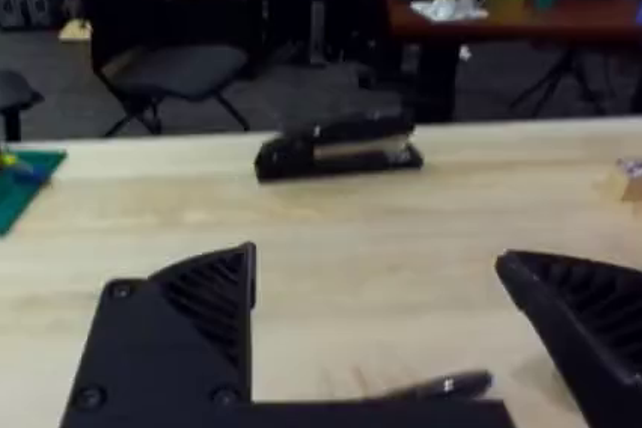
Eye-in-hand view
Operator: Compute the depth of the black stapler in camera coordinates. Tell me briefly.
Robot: Estimated at 58.0 cm.
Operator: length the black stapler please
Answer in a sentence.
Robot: It's about 16.2 cm long.
